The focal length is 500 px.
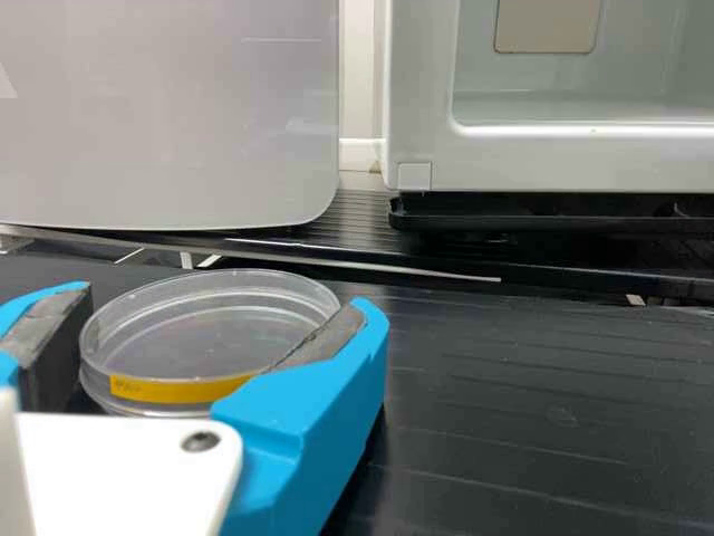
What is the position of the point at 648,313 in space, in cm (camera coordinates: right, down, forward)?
(13.3, 2.1, 23.0)

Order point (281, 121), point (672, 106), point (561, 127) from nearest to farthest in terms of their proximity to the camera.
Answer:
point (561, 127)
point (281, 121)
point (672, 106)

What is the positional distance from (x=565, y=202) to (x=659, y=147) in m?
0.05

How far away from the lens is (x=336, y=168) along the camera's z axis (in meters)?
0.32

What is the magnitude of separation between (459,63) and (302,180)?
271 millimetres

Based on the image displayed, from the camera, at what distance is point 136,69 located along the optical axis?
298mm

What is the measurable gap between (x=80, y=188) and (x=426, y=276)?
0.766 feet

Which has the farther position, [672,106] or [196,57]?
[672,106]

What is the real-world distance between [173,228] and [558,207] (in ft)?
0.81

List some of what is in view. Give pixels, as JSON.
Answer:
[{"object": "dish", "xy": [196, 331]}]

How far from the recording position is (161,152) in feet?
1.05

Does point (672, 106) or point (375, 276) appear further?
point (672, 106)

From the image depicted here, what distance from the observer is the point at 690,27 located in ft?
1.54

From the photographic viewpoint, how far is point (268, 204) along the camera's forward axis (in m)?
0.33

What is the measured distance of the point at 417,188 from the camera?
0.28 metres

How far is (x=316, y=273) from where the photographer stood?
326 mm

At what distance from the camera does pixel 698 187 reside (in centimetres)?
27.5

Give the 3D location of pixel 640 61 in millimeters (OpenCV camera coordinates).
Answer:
(281, -202, 498)
